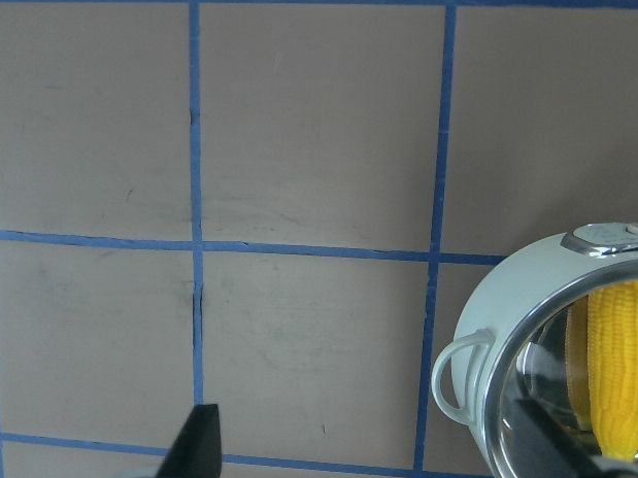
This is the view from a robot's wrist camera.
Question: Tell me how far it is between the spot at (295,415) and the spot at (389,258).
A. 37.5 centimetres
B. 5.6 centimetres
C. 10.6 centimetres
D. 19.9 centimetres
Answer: D.

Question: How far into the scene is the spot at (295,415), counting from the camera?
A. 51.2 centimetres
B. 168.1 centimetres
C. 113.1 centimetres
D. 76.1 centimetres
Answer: A.

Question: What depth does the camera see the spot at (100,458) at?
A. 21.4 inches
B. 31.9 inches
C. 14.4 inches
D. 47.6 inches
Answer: A.

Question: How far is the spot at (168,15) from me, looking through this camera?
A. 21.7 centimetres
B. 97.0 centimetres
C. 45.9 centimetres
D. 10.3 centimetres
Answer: C.

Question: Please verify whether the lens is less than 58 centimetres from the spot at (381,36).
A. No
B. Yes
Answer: B.

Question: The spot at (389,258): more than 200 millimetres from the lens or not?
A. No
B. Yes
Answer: B.

